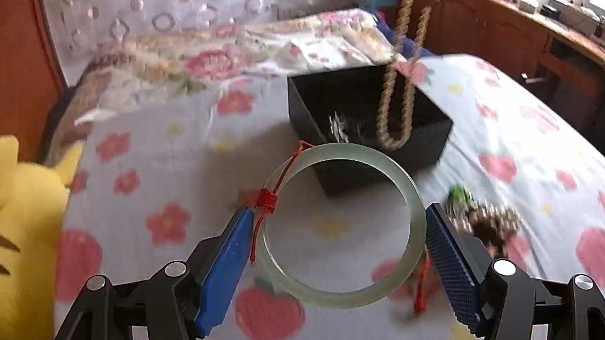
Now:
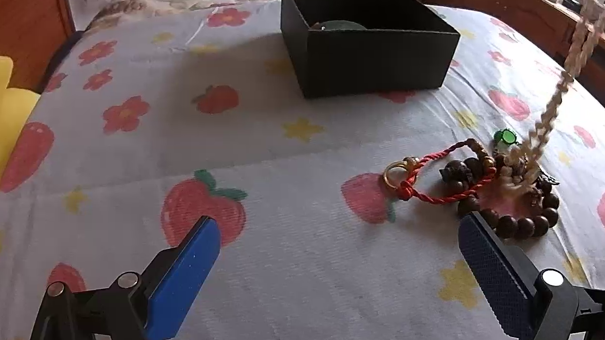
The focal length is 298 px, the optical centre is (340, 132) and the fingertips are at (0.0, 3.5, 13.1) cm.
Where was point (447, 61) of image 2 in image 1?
[441, 144]
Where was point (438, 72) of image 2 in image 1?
[434, 154]
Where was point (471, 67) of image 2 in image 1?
[462, 132]
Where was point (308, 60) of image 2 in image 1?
[327, 167]
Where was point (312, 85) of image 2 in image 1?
[331, 185]
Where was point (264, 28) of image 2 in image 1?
[273, 115]
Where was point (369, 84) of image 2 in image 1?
[378, 176]
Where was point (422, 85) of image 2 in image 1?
[422, 164]
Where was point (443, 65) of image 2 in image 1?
[438, 148]
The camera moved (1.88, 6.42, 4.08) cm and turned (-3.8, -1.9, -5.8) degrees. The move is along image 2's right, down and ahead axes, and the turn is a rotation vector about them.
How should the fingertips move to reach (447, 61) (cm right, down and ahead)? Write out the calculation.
Same point in image 1: (441, 144)
Lens distortion: too large to triangulate
Estimated depth: about 23.6 cm
Right of the camera: about 9.1 cm
Down from the camera: about -6.0 cm
Offset = (right, down, depth) - fingertips = (9.1, -6.0, 23.6) - (0.0, 3.5, 13.1) = (9.1, -9.5, 10.5) cm
Between the fingers? no
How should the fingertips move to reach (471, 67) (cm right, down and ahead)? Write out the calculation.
Same point in image 1: (462, 132)
Lens distortion: too large to triangulate
Estimated depth: about 30.2 cm
Right of the camera: about 14.5 cm
Down from the camera: about -7.2 cm
Offset = (right, down, depth) - fingertips = (14.5, -7.2, 30.2) - (0.0, 3.5, 13.1) = (14.5, -10.7, 17.1) cm
Between the fingers? no
